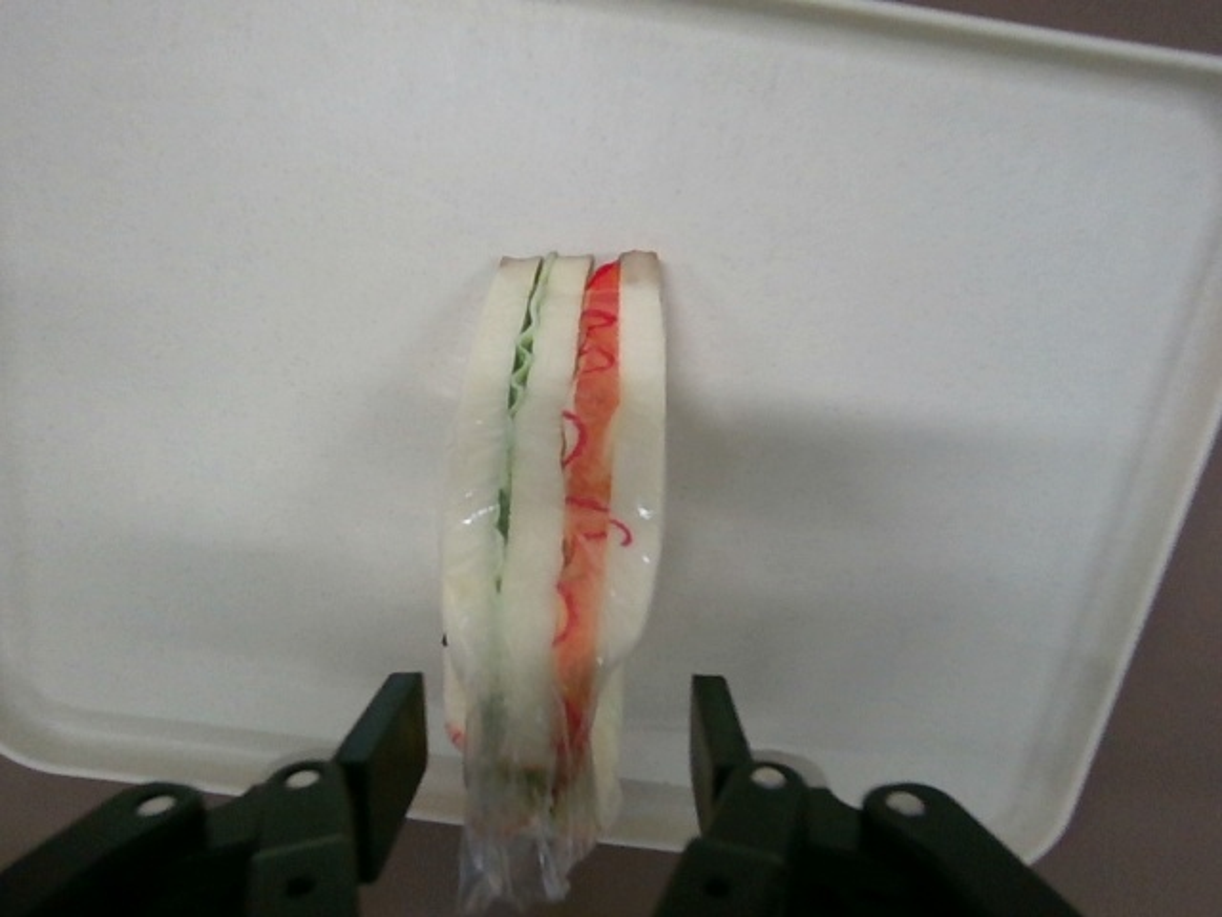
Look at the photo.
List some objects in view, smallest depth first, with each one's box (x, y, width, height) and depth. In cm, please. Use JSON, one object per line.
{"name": "wrapped sandwich", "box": [443, 252, 221, 661], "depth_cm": 16.4}
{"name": "white tray", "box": [0, 0, 1222, 858], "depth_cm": 21.8}

